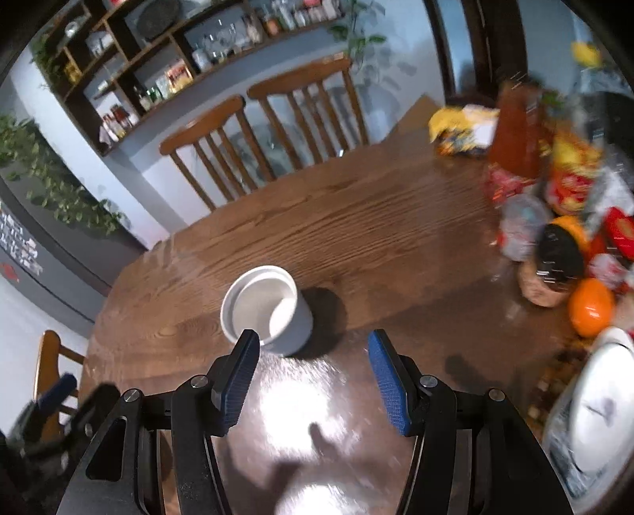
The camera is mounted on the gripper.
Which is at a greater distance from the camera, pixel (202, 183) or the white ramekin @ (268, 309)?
pixel (202, 183)

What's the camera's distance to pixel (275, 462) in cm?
18.2 centimetres or so.

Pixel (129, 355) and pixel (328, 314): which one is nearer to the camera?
Pixel (328, 314), it seems.

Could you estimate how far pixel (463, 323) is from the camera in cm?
Estimated at 19.7 centimetres.

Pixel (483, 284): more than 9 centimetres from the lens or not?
yes

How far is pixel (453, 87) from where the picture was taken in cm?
About 190.5 centimetres from the camera.

